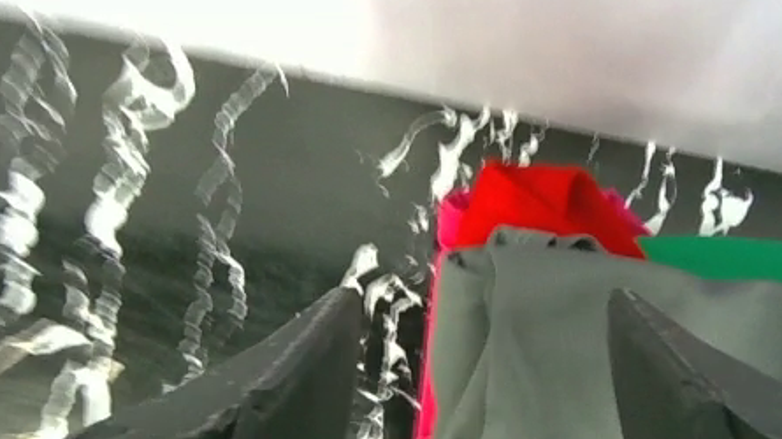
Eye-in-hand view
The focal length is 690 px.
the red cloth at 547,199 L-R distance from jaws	right: 2 cm
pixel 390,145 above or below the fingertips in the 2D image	above
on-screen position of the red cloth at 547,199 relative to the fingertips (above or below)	above
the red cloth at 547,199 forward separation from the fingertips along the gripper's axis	9 cm
